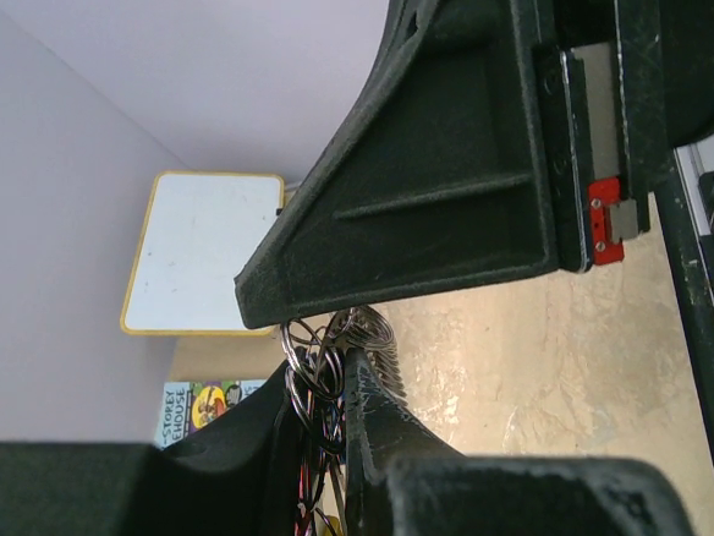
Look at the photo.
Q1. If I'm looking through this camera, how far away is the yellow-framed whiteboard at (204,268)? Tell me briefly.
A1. The depth of the yellow-framed whiteboard at (204,268) is 27.6 inches.

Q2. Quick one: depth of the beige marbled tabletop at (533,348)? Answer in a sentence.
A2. The distance between the camera and the beige marbled tabletop at (533,348) comes out to 19.9 inches.

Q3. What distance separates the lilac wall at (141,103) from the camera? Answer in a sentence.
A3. The camera is separated from the lilac wall at (141,103) by 29.9 inches.

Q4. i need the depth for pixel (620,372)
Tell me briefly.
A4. Pixel (620,372) is at a depth of 17.8 inches.

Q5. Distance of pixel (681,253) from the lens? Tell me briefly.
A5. The image puts pixel (681,253) at a depth of 19.2 inches.

